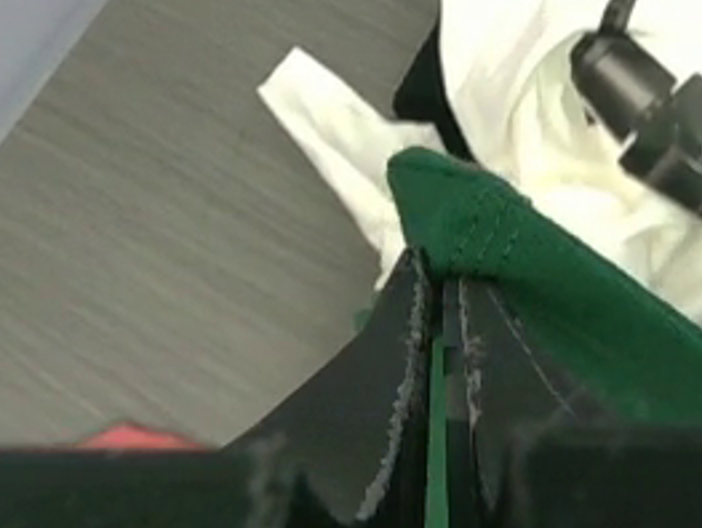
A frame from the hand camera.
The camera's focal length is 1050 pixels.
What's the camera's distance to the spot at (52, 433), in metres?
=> 0.557 metres
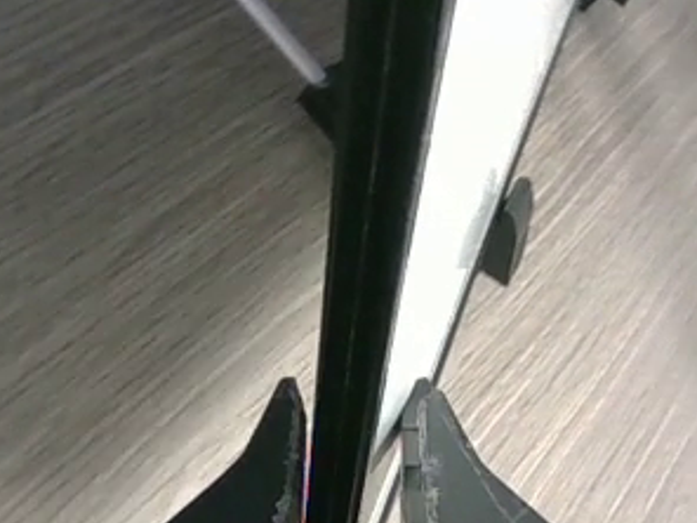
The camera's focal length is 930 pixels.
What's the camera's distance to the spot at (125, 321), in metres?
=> 0.207 metres
